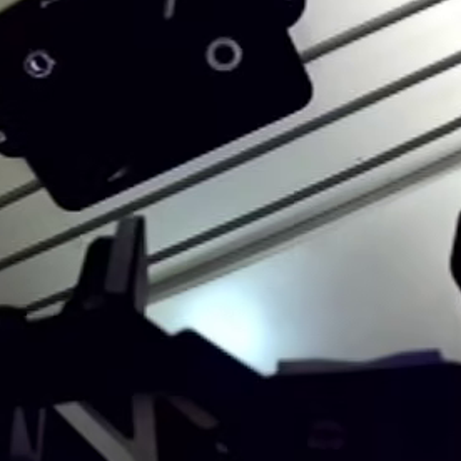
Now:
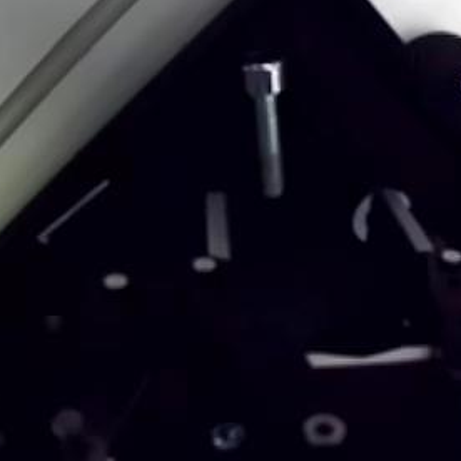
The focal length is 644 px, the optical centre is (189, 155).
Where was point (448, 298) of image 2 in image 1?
on the gripper
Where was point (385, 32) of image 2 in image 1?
out of view
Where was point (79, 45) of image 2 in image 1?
out of view
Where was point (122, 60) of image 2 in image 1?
out of view
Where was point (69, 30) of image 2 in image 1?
out of view
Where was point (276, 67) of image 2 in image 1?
out of view
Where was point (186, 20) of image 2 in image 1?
out of view
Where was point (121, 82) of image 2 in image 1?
out of view
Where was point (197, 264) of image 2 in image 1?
on the gripper
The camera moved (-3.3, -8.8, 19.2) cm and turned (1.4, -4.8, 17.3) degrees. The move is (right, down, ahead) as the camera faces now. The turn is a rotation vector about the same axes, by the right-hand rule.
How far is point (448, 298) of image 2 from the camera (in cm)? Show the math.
Same point in image 1: it moves with the camera, so can't triangulate
Depth by eye ~ 11.6 cm
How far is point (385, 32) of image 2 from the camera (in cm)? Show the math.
Same point in image 1: out of view, so can't triangulate
Depth by eye ~ 19.3 cm
